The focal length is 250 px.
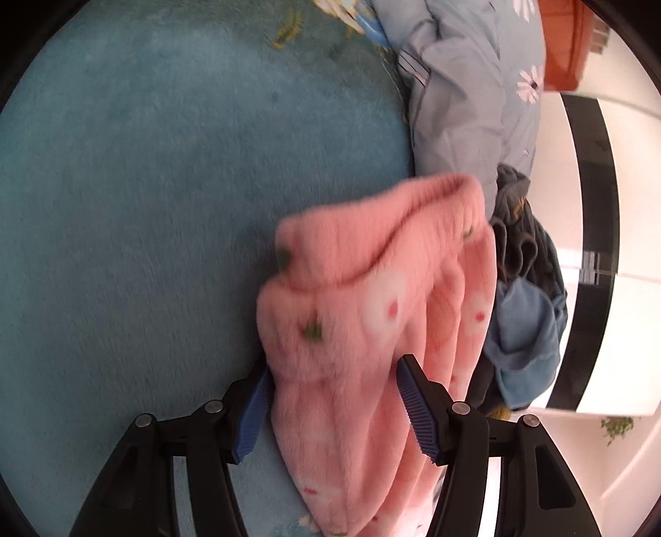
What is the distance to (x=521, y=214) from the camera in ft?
0.882

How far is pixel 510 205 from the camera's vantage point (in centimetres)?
26.1

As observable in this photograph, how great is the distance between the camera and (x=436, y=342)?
13.9 centimetres

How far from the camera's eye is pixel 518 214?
266mm

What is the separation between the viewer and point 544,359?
0.683ft
